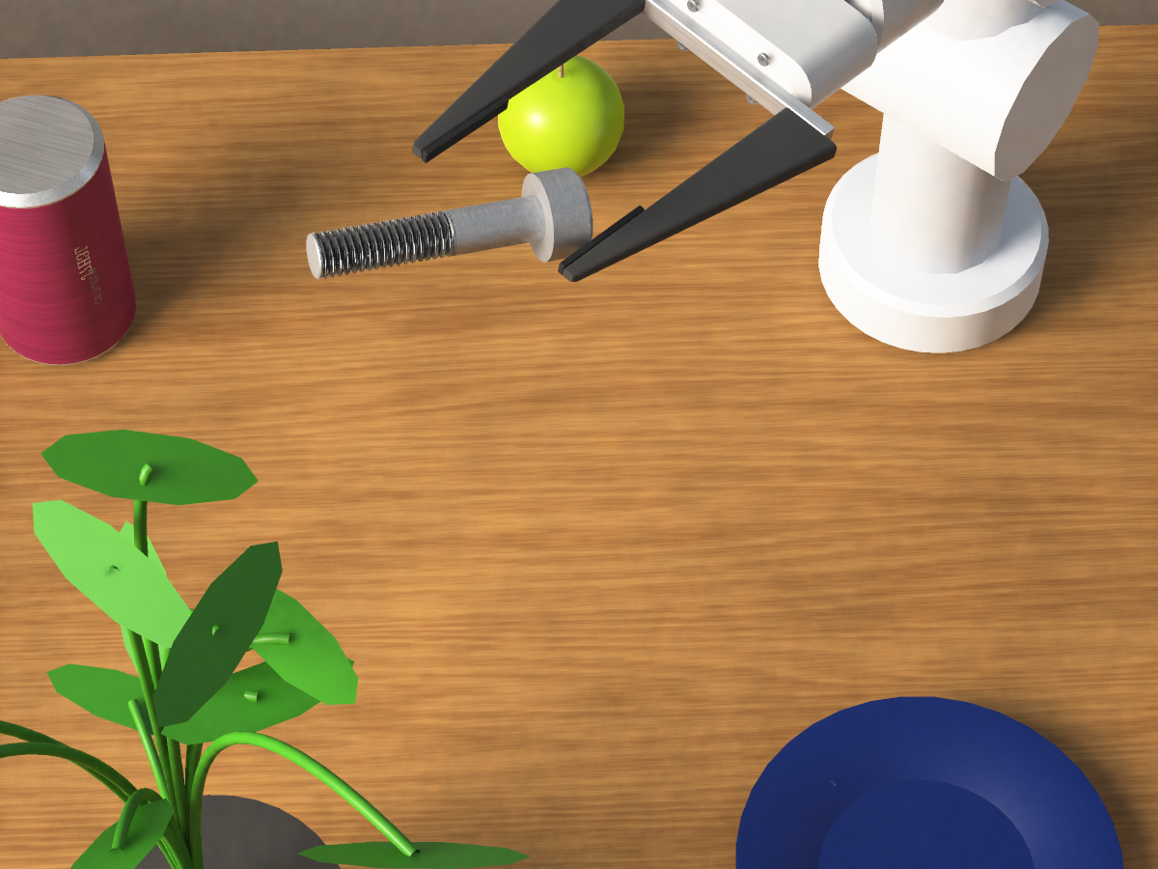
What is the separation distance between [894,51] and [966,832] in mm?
333

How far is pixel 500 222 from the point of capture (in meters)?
0.966

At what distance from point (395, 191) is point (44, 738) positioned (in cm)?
53.9

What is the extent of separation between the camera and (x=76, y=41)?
1.774 meters

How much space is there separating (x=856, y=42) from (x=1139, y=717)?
0.364 meters

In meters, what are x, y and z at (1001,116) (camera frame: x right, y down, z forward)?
(0.178, -0.134, 1.223)

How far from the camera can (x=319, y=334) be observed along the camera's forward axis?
1.369 m

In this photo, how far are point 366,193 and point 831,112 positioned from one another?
0.237m

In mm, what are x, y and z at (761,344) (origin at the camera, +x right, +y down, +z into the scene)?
(86, -43, 1366)

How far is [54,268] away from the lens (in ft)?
4.254

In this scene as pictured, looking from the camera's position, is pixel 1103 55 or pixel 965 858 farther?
pixel 1103 55

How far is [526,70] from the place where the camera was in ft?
3.332

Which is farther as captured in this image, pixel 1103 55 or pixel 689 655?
pixel 1103 55

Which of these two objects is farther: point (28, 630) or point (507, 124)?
point (507, 124)

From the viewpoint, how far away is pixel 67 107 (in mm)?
1289

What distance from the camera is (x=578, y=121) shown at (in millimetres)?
1383

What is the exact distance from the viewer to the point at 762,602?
50.44 inches
